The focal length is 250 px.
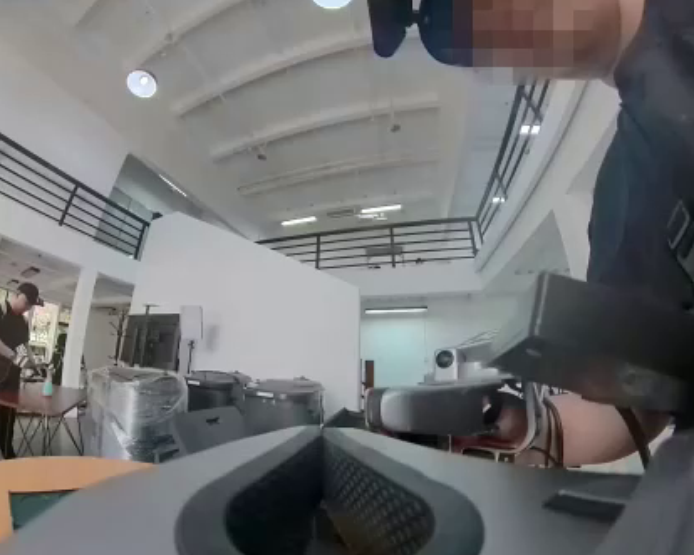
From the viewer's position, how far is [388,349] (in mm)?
6385

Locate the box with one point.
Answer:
(37,508)

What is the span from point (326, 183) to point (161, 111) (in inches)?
211.26

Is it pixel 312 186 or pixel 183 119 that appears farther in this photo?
pixel 312 186

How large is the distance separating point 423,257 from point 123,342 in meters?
6.255

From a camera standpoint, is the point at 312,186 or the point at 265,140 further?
the point at 312,186

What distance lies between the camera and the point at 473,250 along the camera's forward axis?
522.0 centimetres

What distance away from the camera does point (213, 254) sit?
4191mm

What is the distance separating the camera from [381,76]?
5.125 meters

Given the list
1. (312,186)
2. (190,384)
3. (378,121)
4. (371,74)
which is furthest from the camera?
(312,186)

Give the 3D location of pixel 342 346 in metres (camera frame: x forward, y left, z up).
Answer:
(3.215, 0.048, -0.897)

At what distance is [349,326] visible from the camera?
329.6 centimetres

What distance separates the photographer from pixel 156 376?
1603 millimetres

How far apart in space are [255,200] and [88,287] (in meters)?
6.356

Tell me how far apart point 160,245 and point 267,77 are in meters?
4.614

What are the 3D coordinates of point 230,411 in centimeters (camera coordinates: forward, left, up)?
(165.5, 88.5, -102.6)

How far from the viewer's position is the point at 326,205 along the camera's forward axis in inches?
363.85

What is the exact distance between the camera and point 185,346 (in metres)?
3.290
